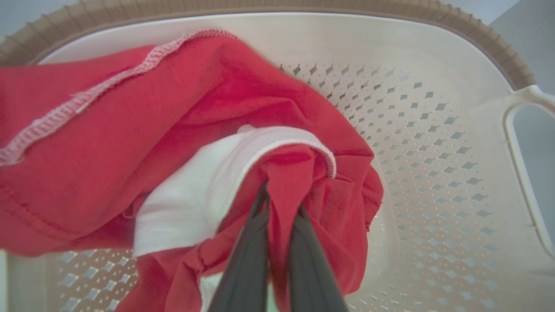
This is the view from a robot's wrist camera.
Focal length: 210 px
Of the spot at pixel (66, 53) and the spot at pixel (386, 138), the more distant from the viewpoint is the spot at pixel (386, 138).
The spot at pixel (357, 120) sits 20 centimeters from the camera.
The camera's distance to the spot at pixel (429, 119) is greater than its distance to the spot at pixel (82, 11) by 6 centimeters.
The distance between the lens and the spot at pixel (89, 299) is 15 centimeters.
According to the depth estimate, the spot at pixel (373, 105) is 18 centimeters from the camera.
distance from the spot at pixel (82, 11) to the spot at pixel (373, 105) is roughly 20 centimeters
